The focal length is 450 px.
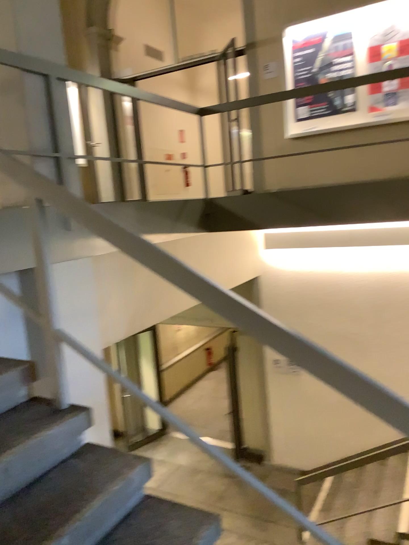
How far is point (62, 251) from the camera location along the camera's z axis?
2.94m

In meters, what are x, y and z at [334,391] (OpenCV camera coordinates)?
(0.37, 0.35, 1.28)

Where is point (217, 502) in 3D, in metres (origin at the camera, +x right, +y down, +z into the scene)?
(0.05, 0.84, 1.60)

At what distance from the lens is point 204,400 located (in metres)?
1.59

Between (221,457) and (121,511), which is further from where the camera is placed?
(121,511)

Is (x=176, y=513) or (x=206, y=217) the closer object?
(x=176, y=513)

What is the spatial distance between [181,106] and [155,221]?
1311 mm

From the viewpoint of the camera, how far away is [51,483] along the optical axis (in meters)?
1.62

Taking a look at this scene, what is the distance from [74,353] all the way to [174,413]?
0.50 meters

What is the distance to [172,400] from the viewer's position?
1.64 m

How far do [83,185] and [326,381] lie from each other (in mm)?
2357

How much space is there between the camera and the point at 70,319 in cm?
316

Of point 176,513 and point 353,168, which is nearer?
point 176,513

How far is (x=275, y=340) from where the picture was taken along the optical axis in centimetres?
133

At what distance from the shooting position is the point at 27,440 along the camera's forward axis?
1.57 meters

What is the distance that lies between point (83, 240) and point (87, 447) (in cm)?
156

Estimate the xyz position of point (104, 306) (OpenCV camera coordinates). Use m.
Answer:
(-0.85, 0.34, 3.88)

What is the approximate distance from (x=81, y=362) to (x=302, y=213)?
9.50 ft

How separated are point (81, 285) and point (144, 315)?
114cm

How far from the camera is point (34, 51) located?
2.77 metres

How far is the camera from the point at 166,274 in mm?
1398

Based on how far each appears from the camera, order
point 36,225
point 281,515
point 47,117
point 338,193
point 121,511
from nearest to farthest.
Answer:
1. point 281,515
2. point 121,511
3. point 36,225
4. point 47,117
5. point 338,193

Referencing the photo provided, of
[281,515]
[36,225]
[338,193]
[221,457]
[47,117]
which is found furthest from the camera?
[338,193]
